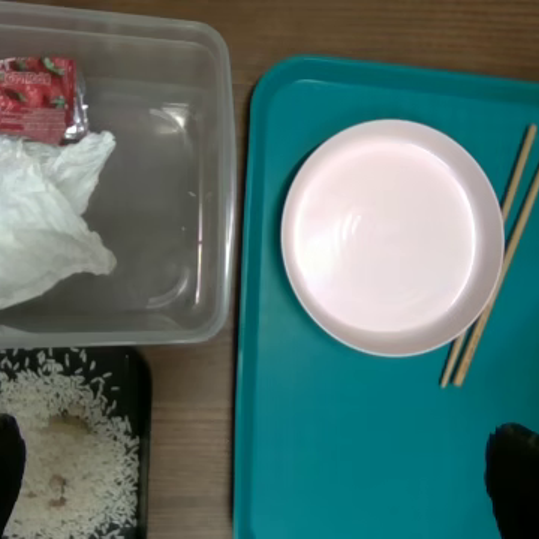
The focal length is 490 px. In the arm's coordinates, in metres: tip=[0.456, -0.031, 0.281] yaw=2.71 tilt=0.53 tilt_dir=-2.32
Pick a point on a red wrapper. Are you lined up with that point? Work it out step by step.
Red wrapper: pixel (11, 96)
Where the gripper would land: (187, 331)
Offset right in the image ≈ -0.120 m
Offset up in the image ≈ 0.158 m
Image right, in the arm's axes = (cos(yaw), sin(yaw)) = (cos(2.71), sin(2.71)) = (-0.908, 0.418)
Image up, in the arm's axes = (-sin(yaw), cos(yaw)) = (-0.418, -0.908)
Move = offset right × image right + offset up × image up = -0.120 × (-0.908, 0.418) + 0.158 × (-0.418, -0.908) = (0.043, -0.194) m
Target = tip + move = (0.456, -0.031) + (0.043, -0.194) = (0.499, -0.225) m
Length of the move = √(0.043² + (-0.194)²) = 0.199 m
Lined up (within 0.02 m)? 0.199 ≥ 0.02, so no
